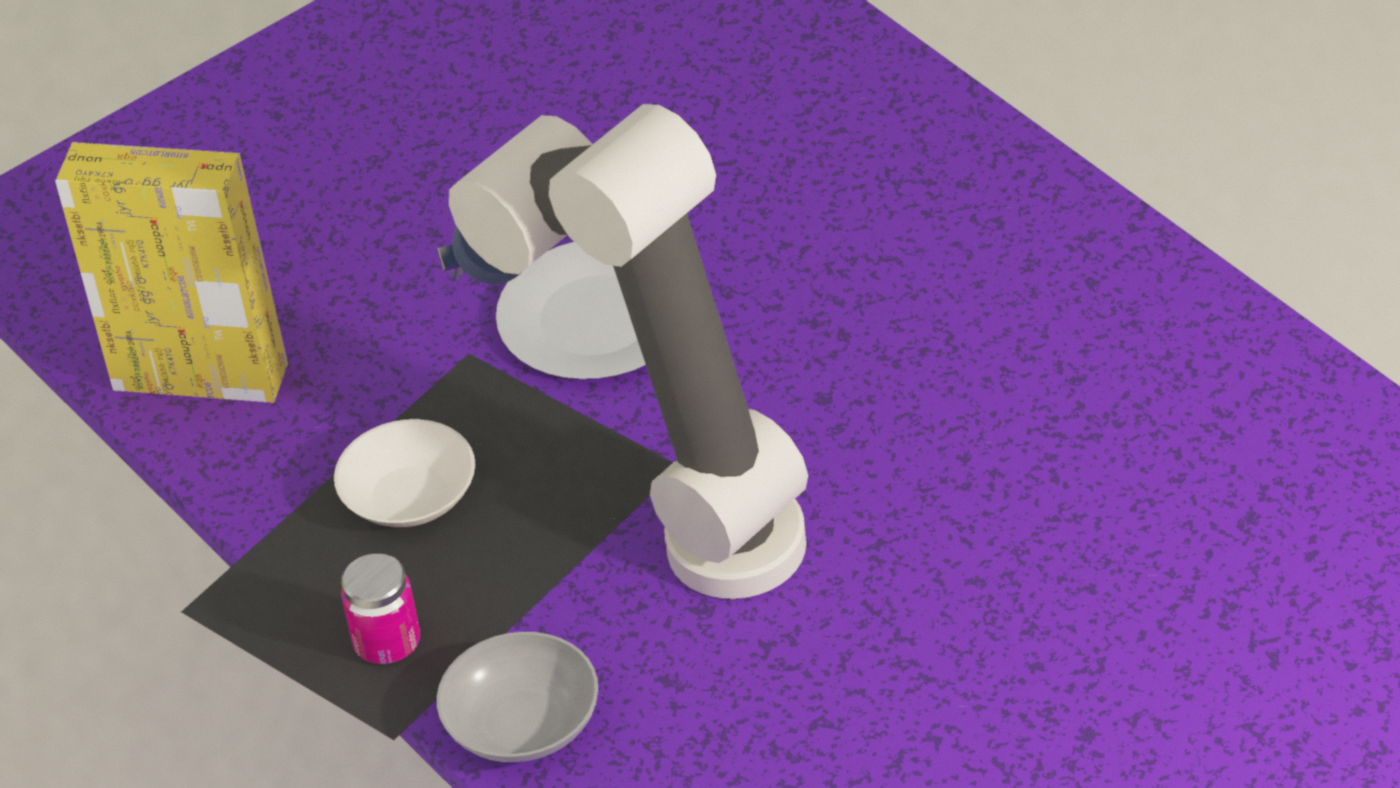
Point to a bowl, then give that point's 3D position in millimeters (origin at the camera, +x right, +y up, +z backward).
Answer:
(404,472), at (-293, -78, -4017)

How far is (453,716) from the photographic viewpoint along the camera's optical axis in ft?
12.363

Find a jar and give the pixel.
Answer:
[379, 608]

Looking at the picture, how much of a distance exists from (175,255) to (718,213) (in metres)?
0.601

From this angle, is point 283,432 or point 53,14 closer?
point 283,432

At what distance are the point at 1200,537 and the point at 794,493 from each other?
0.391 metres

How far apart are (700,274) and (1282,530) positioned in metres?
0.631

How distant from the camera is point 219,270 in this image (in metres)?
3.981

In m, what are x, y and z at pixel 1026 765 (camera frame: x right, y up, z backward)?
(0.298, -0.339, -3.693)

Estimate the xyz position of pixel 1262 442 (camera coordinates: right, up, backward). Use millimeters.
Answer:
(548, -47, -3947)

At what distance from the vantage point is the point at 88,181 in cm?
392.7

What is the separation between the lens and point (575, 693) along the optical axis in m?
3.785

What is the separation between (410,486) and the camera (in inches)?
157.58

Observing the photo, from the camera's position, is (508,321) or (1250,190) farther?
(1250,190)

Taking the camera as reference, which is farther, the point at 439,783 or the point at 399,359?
the point at 439,783

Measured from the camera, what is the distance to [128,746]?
4955 millimetres

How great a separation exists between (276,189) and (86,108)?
5.048 ft

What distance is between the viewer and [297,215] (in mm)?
4302

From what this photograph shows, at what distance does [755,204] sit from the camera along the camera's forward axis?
13.944 feet
